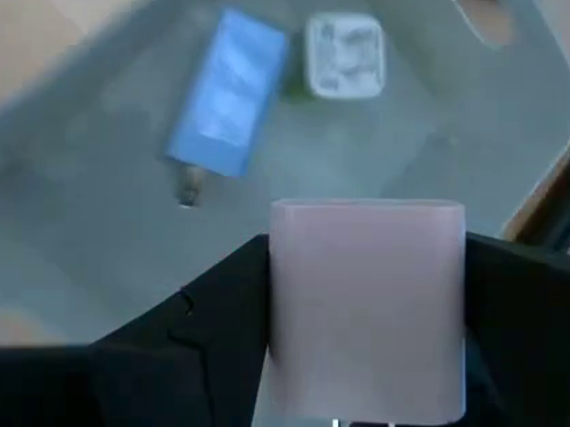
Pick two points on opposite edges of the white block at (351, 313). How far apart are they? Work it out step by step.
Physical size ~ 3.7 cm
Edge pixels: (270, 313), (464, 313)
Size in pixels = 464 - 270 = 194 px
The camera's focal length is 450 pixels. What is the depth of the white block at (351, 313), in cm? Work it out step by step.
Distance = focal length * physical size / size in pixels = 450 * 3.7 / 194 = 8.6 cm
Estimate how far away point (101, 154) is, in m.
0.18
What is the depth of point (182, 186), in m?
0.19
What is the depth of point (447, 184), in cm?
21.2
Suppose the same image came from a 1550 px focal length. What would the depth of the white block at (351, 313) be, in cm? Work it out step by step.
Distance = focal length * physical size / size in pixels = 1550 * 3.7 / 194 = 29.6 cm
